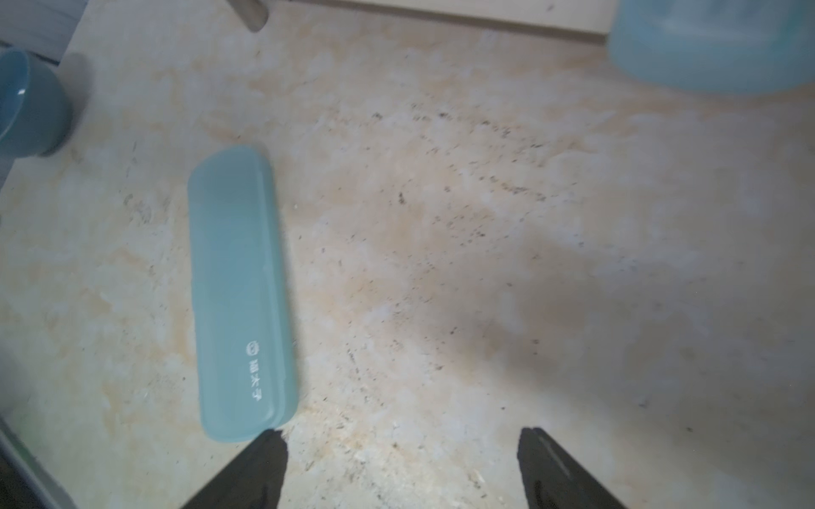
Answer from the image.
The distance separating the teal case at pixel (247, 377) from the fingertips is 6 inches.
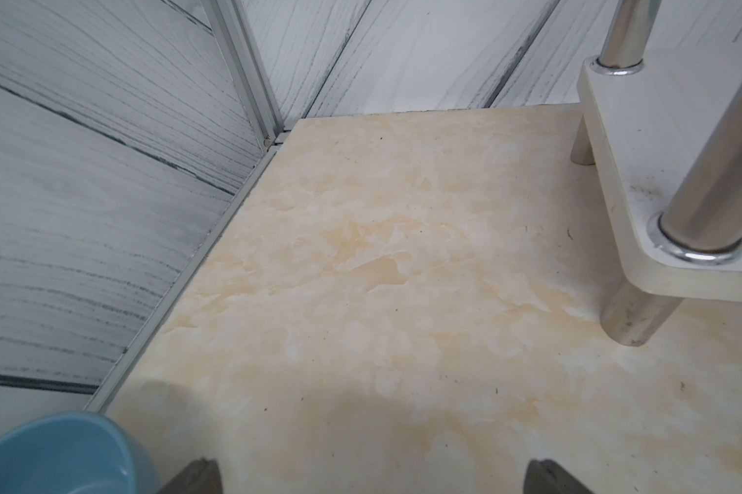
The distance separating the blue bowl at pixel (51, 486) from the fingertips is 7 inches.
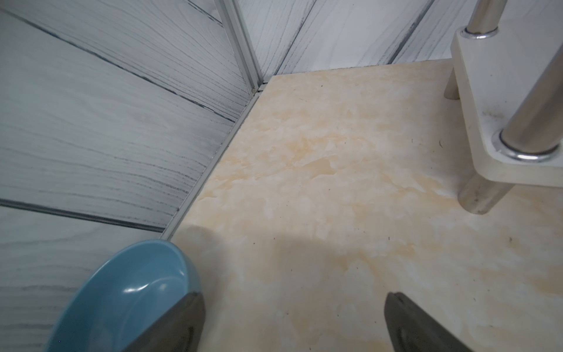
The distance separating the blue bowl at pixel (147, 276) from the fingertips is 7 inches.
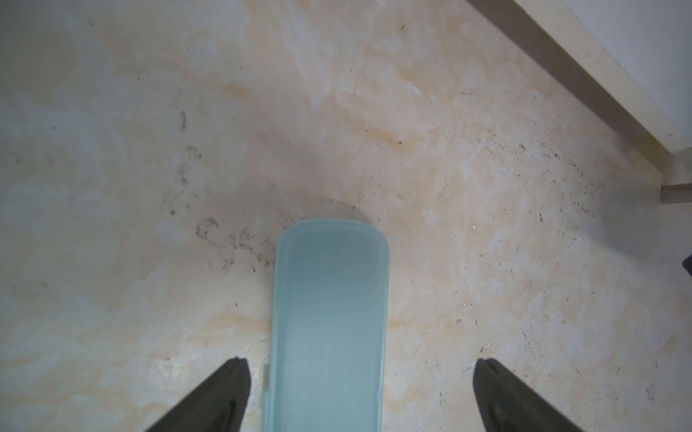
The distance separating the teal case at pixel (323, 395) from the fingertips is 4 inches.
